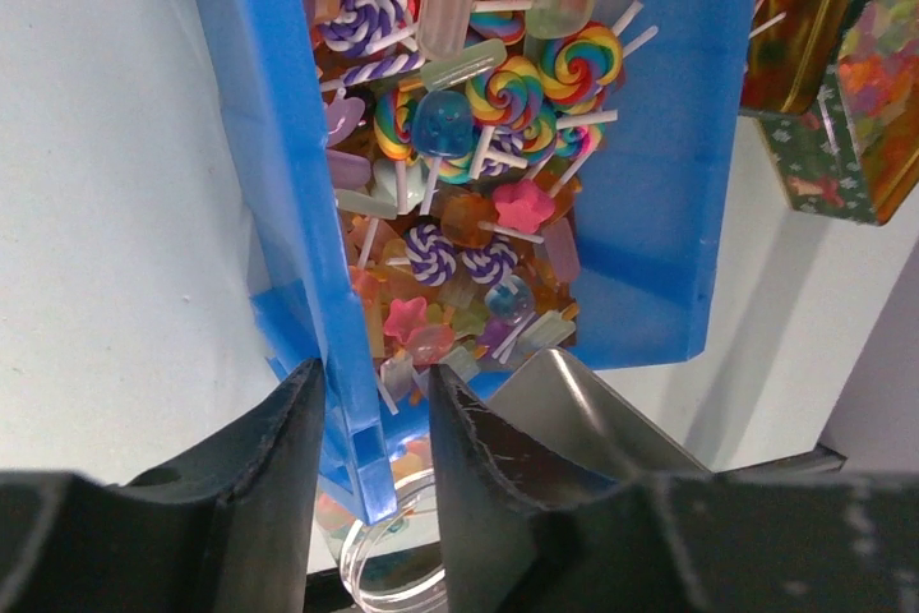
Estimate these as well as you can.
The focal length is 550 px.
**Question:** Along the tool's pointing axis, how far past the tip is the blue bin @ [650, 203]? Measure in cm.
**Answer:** 8.1 cm

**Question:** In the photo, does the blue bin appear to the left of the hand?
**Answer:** no

